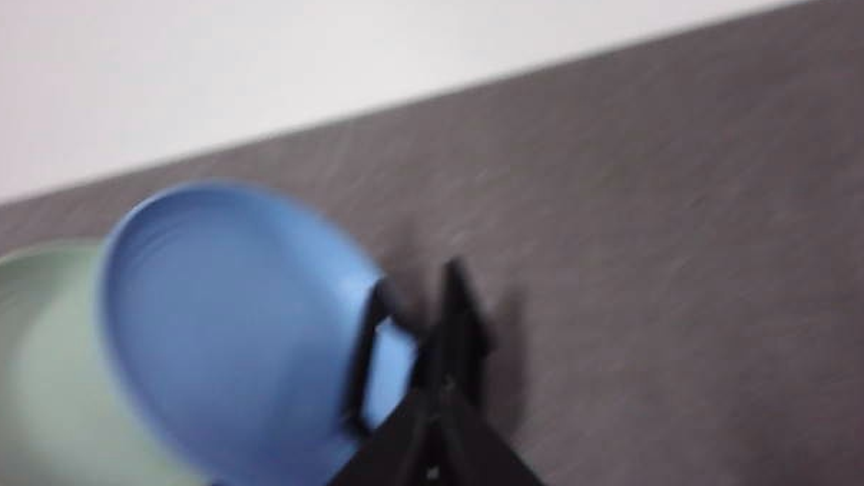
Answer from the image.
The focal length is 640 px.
In a right-to-left scan of the image, is the blue plate at pixel column 235, row 293 met before or after the midpoint? After
The green plate at pixel column 53, row 436 would end up on which side, left or right, if the picture were turned through 360°? Left
